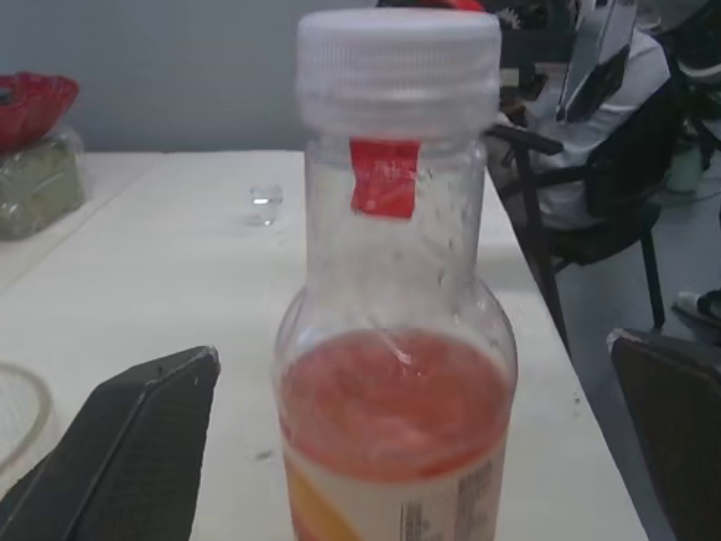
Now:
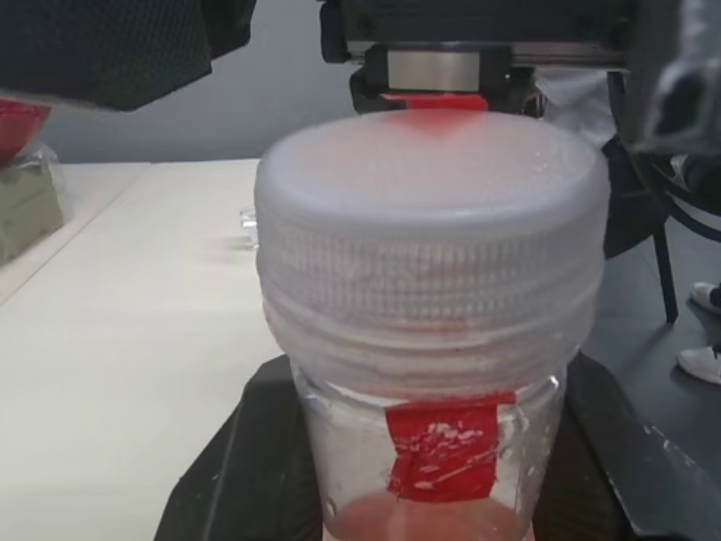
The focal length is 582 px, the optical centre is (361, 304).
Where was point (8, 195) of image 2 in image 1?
[37, 170]
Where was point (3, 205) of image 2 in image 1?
[33, 180]
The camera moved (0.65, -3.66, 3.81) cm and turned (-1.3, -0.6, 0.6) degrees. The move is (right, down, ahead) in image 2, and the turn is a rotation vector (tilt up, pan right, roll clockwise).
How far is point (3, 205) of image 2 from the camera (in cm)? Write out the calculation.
Match in image 1: (33, 180)
Lens distortion: small
Corrected for the turn = (33, 180) rotated by (1.3, 0.6, -0.6) degrees = (38, 170)
Disparity in x = 38 - 3 = 35 px
Pixels from centre = 38 - 361 = -323 px
Depth = (focal length * move right - pixels from centre * move ahead) / disparity = (582 * 0.65 - (-323) * 3.81) / 35 = (378.3 - (-1230.63)) / 35 = 1608.93 / 35 = 46.0 cm
